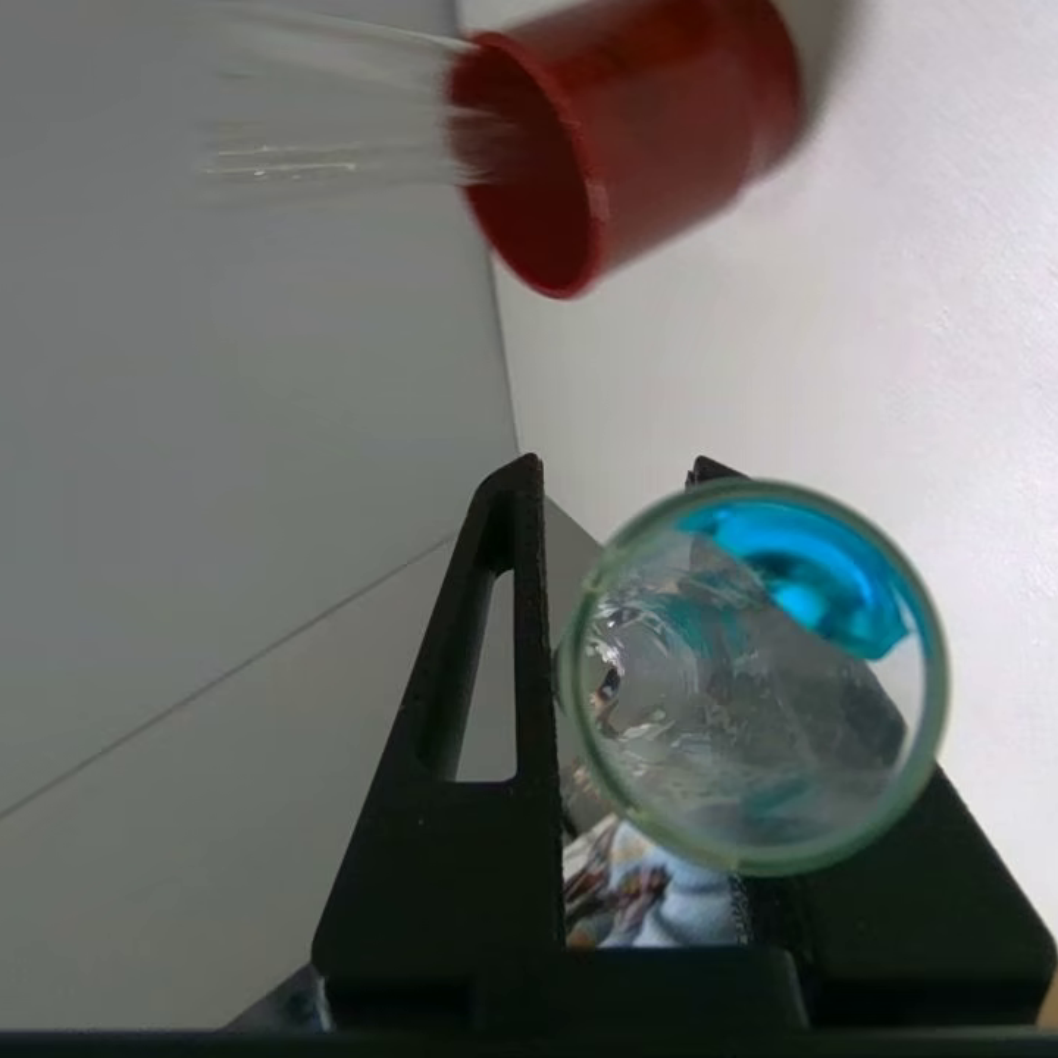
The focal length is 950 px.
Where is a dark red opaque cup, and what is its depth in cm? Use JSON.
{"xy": [642, 90], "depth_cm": 25.8}
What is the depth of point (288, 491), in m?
0.542
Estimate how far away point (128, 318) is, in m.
0.423
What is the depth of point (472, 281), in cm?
53.7
